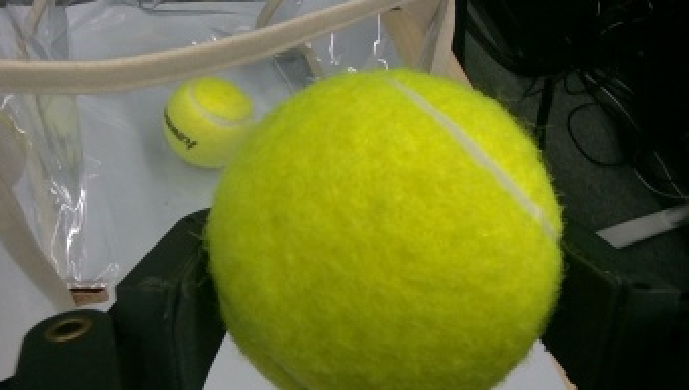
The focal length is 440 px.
camera to point [241, 116] longer than camera to point [659, 253]? Return a boolean.
=> False
Along the viewing direction, how far away is point [370, 1] (mm)? Tell me briefly.
=> It's 194 mm away.
Estimate how far from the lens point [615, 15] is. Answer in mm. Tell me briefly.
=> About 1598 mm.
Is the separation between point [148, 231] and the camera under 500 mm? Return a boolean.
=> True
Need depth of point [560, 57] from the camera. Answer in mm. Tell me briefly.
=> It's roughly 1580 mm from the lens.
Estimate the distance between the camera and point [221, 124]. Answer in mm. Tell me briefly.
=> Estimated at 306 mm.
how far point [615, 15] from point [659, 253]
Answer in mm. Tell me briefly.
=> approx 852 mm
